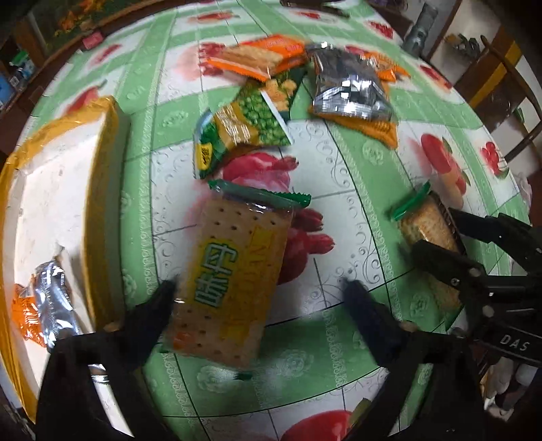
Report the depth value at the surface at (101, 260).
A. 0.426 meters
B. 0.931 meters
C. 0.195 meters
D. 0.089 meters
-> D
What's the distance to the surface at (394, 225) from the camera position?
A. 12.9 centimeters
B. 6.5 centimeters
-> A
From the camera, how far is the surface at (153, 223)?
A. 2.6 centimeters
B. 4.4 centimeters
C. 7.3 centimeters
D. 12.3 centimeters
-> D
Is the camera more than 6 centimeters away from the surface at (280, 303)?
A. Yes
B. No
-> A
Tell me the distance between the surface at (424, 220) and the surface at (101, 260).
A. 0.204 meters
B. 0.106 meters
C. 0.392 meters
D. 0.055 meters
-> A
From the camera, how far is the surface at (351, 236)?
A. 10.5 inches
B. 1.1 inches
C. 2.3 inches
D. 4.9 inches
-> D
